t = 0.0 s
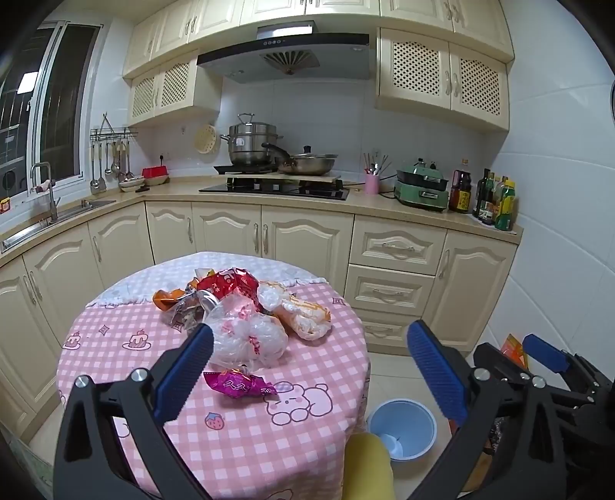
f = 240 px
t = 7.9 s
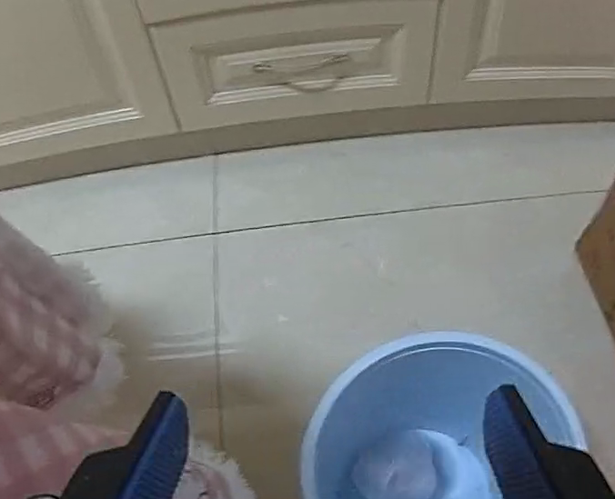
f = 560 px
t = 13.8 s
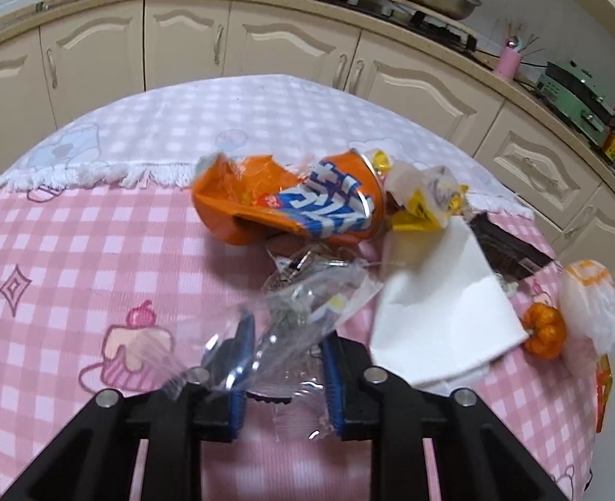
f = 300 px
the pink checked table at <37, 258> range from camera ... 12.3 cm
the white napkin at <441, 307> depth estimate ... 14.3 cm
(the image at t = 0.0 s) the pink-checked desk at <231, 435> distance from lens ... 19.3 cm
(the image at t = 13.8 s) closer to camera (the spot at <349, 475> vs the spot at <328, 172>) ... The spot at <349, 475>
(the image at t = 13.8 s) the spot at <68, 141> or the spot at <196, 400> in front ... The spot at <196, 400>
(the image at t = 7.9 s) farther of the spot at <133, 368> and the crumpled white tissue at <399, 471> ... The spot at <133, 368>
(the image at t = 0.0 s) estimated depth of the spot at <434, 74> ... 79.1 cm
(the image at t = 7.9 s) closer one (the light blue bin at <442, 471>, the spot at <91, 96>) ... The light blue bin at <442, 471>
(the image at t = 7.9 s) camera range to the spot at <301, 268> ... 83.8 cm
